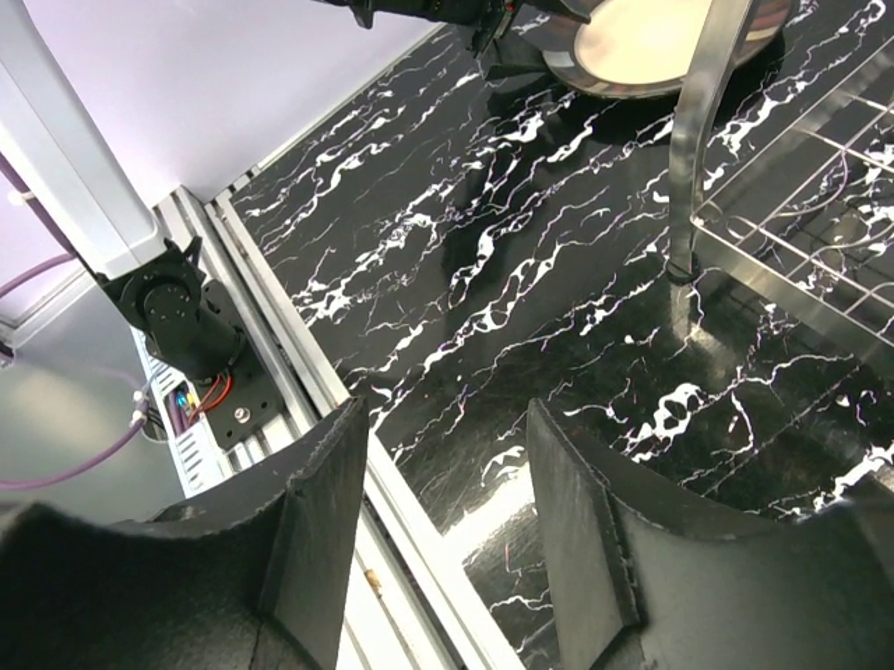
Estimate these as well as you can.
[INFO] claw tip to the metal post located at x=696, y=117 distance: 24 cm
